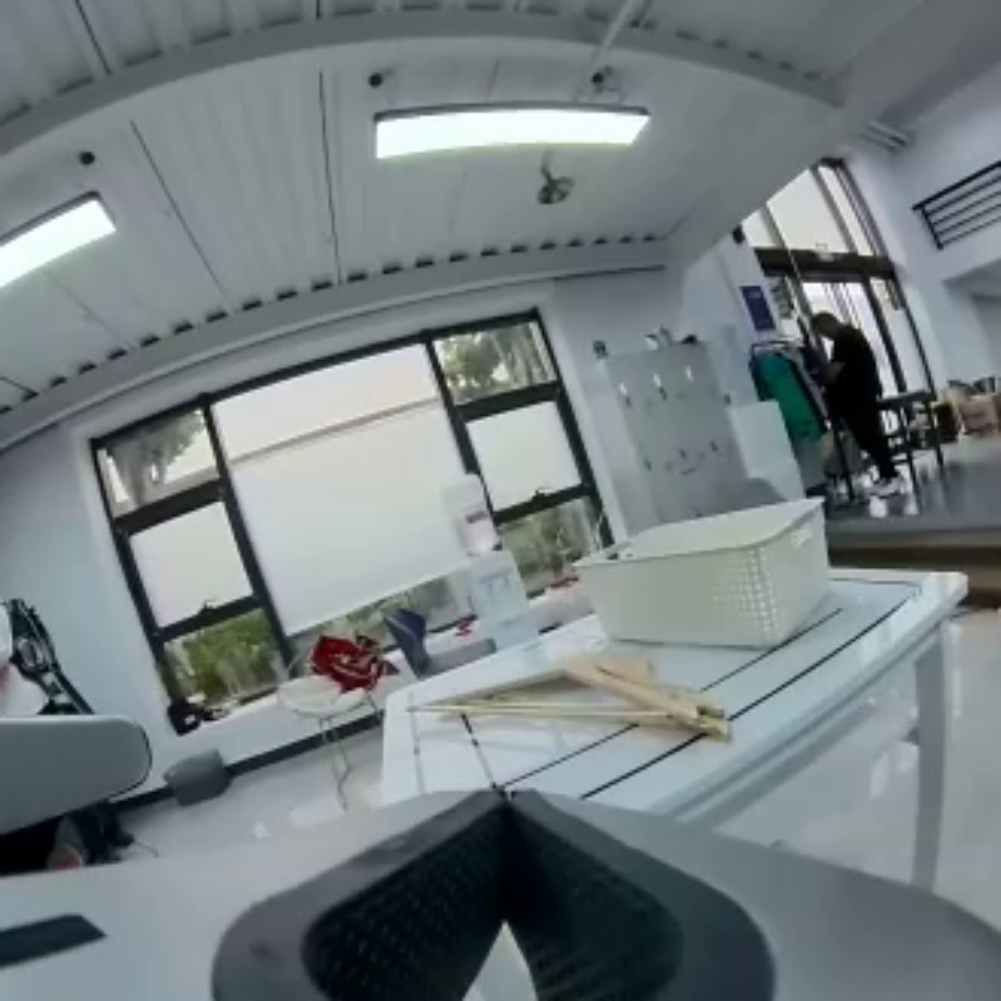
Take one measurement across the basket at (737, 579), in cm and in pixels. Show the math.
Real span ≈ 36.8 cm
Edge pixels: (593, 609), (826, 565)
Span in the image = √((826 - 593)² + (609 - 565)²) = 237 px
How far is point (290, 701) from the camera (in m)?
2.07
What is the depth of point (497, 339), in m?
3.46
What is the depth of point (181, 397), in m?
2.76
